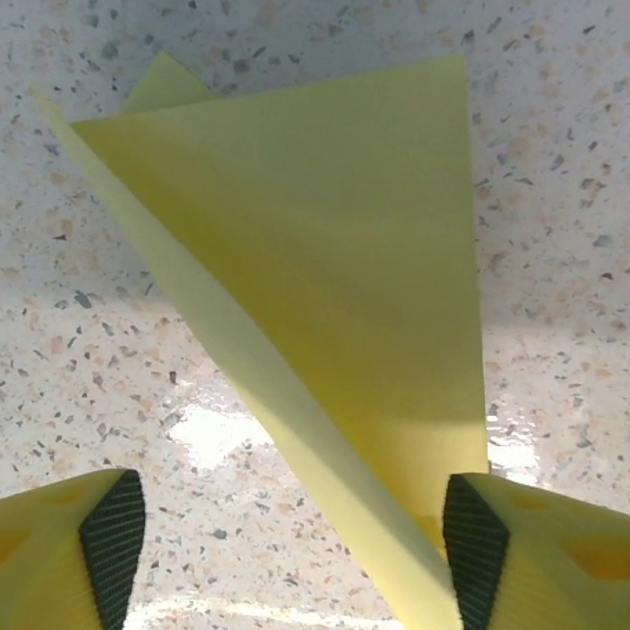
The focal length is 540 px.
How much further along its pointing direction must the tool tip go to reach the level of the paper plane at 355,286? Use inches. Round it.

Close to 2 in.

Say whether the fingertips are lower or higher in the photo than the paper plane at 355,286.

The fingertips are lower in the photo.

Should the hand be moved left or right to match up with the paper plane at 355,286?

Right, judging by the image.

